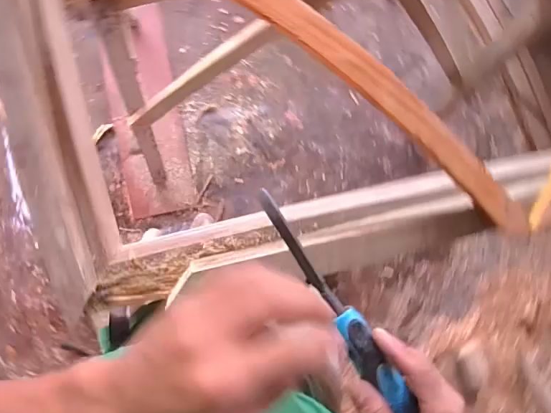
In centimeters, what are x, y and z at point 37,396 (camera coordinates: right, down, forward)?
(-15.1, 11.9, 23.3)

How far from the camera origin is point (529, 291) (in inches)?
62.19

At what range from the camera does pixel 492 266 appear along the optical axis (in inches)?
60.92

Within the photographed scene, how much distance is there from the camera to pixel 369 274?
4.858 feet

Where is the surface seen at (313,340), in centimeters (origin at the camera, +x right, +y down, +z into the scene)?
(2.1, 6.8, 22.0)

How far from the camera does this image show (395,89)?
373 millimetres

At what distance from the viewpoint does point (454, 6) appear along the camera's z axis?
111.8cm

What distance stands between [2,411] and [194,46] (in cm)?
123.8

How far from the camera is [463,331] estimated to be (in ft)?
5.012

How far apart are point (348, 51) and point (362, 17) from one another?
3.866 ft

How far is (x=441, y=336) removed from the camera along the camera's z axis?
4.968 ft

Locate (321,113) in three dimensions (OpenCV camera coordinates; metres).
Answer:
(0.147, -0.290, 1.354)

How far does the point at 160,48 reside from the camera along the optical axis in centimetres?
124.8

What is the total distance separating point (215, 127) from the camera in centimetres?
132.6

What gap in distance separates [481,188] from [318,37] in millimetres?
201
